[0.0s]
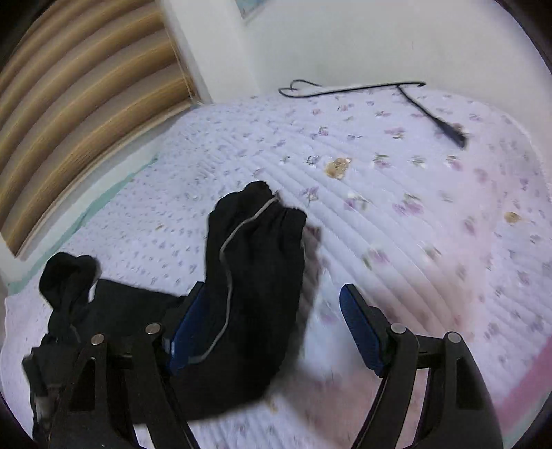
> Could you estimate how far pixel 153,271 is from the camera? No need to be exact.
I'd estimate 348 millimetres.
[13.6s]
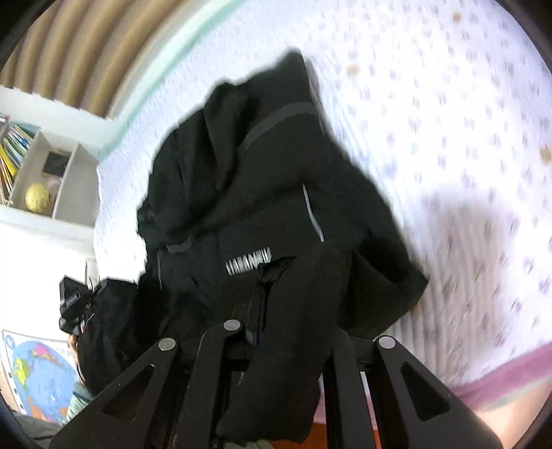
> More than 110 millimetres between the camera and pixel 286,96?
yes
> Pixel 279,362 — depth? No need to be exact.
Around 61 millimetres.
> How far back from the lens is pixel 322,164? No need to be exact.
212 millimetres or so.
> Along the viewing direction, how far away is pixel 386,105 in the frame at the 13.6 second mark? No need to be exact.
Depth: 180 millimetres.
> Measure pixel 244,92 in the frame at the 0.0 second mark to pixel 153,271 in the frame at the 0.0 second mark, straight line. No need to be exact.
About 680 millimetres apart.
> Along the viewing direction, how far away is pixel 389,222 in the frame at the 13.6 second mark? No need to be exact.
Around 165 millimetres.
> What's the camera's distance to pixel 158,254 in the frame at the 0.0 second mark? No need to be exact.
About 371 millimetres.
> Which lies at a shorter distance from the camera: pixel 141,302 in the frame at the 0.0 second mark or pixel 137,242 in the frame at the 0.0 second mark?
Pixel 141,302 in the frame at the 0.0 second mark is closest.
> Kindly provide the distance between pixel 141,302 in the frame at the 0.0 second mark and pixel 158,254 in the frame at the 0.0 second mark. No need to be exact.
Straight line: 165 millimetres.
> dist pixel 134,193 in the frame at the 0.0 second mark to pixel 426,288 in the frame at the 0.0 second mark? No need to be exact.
Somewhere around 813 millimetres.
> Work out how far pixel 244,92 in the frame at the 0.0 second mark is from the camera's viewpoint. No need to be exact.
Looks like 668 millimetres.
